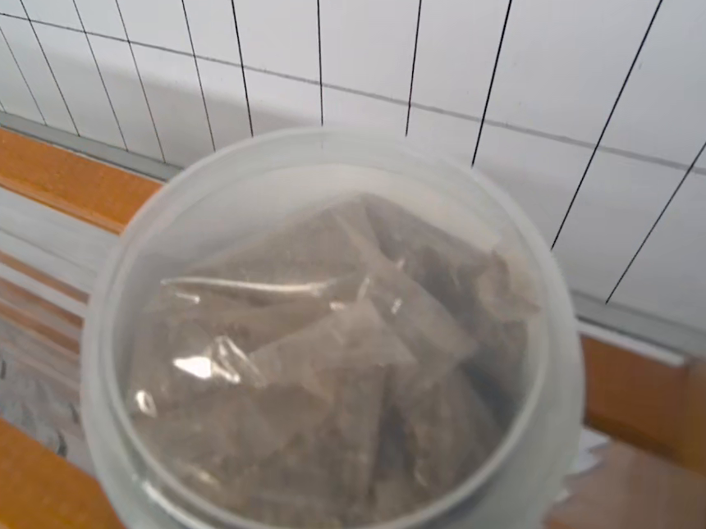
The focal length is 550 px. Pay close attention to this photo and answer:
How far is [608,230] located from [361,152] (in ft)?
1.333

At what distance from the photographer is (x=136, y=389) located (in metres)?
0.077

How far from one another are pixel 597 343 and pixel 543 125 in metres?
0.298

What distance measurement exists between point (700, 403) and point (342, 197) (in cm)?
9.3

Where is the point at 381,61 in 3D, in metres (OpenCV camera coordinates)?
(0.018, -0.144, 0.425)

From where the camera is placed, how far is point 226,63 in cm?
48.4

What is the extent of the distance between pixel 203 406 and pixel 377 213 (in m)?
0.042

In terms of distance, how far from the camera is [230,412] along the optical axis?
0.246ft

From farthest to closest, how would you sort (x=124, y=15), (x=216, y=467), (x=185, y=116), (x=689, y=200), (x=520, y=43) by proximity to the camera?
(x=185, y=116)
(x=124, y=15)
(x=689, y=200)
(x=520, y=43)
(x=216, y=467)

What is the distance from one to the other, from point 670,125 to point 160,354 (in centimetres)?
38.9

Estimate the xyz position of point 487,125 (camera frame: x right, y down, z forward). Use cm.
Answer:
(9.6, -9.8, 43.0)

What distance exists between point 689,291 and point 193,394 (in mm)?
489

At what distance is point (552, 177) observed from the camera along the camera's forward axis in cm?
44.2

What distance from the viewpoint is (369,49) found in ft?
1.379

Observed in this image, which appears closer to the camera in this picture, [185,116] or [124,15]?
[124,15]

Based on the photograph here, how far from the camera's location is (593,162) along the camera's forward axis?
0.420 meters

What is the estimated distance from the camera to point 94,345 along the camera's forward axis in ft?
0.268

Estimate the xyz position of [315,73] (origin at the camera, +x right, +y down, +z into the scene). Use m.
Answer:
(-0.034, -0.149, 0.456)

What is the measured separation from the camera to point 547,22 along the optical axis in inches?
14.15

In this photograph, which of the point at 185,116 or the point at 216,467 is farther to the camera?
the point at 185,116

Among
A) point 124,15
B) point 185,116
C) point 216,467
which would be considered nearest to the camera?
point 216,467

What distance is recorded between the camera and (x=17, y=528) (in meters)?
0.119
